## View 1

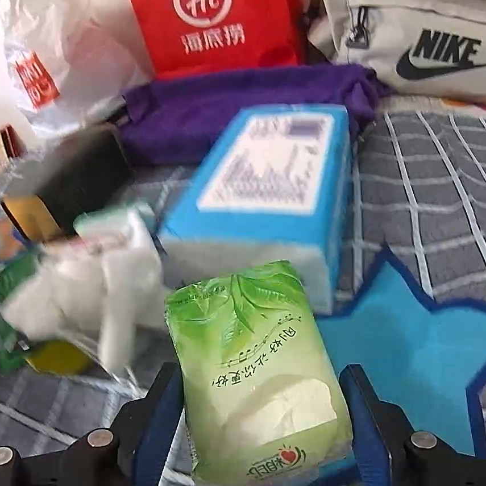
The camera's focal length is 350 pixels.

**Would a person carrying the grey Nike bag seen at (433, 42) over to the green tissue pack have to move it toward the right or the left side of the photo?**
left

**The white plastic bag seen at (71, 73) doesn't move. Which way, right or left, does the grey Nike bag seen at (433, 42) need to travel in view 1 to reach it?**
left

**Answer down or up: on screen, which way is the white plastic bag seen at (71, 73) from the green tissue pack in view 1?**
up

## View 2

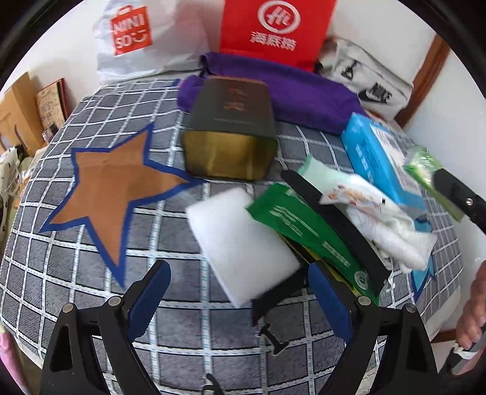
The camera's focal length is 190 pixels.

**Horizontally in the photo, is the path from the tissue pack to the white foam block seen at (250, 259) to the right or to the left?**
left

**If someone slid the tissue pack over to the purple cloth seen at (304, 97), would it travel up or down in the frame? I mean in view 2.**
up

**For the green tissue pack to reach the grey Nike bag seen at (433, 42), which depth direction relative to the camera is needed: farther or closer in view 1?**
farther

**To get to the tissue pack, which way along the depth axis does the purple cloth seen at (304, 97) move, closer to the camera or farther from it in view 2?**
closer

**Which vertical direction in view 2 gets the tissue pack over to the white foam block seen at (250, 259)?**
down

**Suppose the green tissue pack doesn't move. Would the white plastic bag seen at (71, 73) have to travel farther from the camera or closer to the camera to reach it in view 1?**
closer

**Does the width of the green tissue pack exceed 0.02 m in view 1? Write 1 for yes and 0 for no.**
1

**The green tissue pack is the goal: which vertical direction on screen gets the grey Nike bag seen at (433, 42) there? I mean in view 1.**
down

